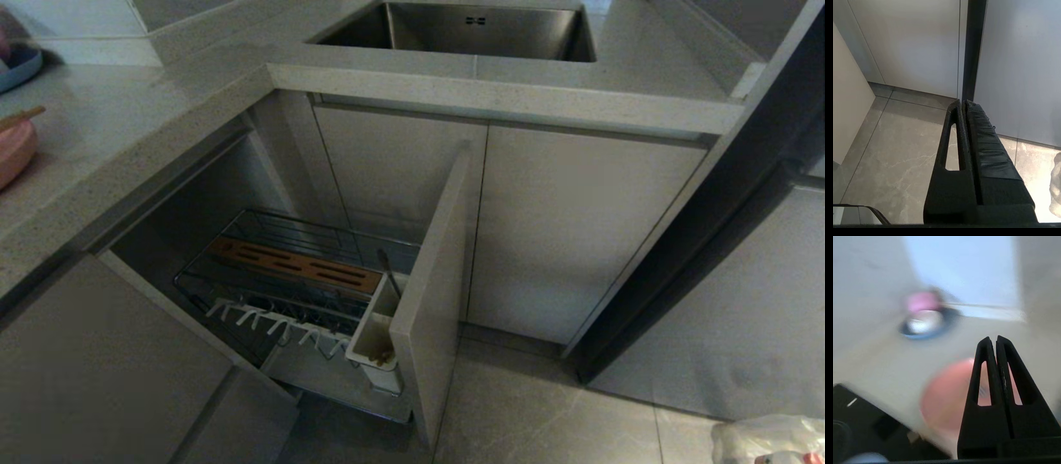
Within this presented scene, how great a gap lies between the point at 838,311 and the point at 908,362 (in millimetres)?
285

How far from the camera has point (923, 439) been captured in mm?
347

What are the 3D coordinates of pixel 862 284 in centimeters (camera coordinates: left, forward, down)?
(26.5, 71.1, -20.9)

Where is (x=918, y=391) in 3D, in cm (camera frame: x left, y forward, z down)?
(6.2, 46.2, 8.9)

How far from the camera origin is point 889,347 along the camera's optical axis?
681 millimetres

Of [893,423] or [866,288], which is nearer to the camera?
[893,423]

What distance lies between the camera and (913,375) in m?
0.518

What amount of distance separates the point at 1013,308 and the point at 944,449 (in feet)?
1.515

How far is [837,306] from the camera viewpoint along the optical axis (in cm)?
67.0

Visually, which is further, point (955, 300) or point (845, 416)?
point (955, 300)

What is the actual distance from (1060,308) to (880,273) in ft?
1.967

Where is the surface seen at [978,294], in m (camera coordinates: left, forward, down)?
(-0.105, 0.680, -0.184)

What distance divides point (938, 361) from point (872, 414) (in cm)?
18.9

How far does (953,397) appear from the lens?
406 millimetres

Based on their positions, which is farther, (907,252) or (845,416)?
(907,252)

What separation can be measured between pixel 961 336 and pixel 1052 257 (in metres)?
0.495

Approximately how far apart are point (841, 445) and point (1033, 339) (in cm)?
45.6

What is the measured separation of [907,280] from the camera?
2.721 ft

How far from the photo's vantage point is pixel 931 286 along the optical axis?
0.801m

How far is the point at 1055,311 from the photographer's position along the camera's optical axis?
57.8cm

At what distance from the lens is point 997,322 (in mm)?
621
